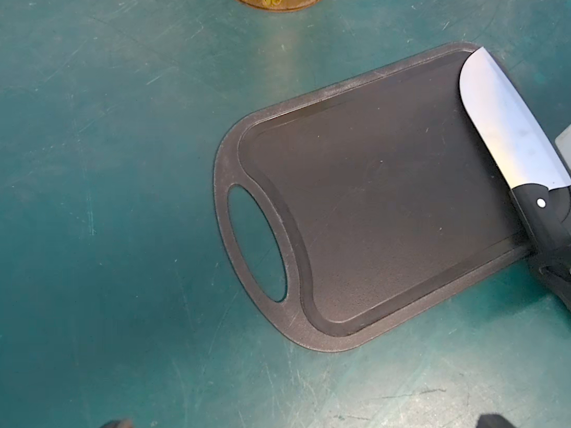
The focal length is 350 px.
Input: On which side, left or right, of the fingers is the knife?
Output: Easy: right.
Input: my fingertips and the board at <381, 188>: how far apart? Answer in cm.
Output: 22.8 cm in a straight line.
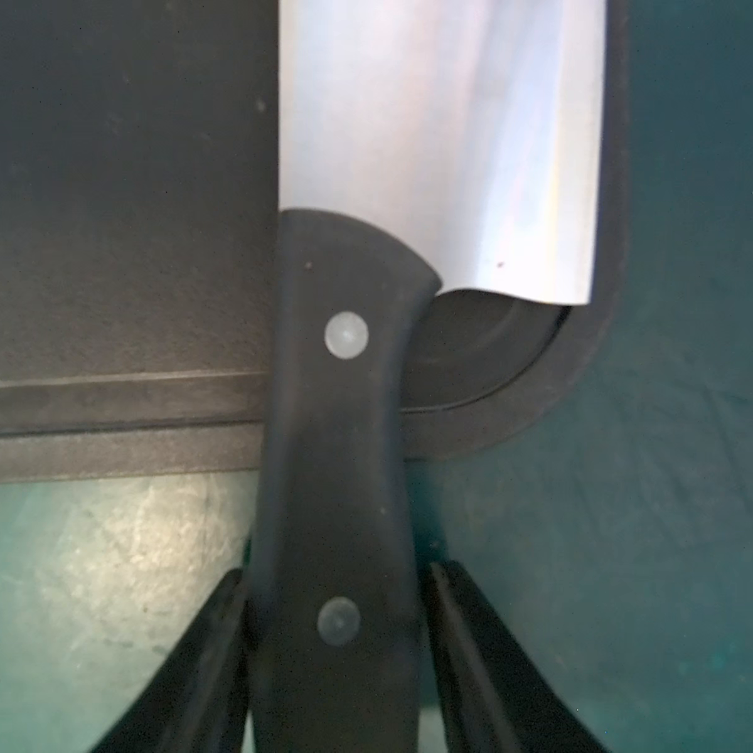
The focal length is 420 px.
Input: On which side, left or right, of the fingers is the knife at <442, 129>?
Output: Easy: right.
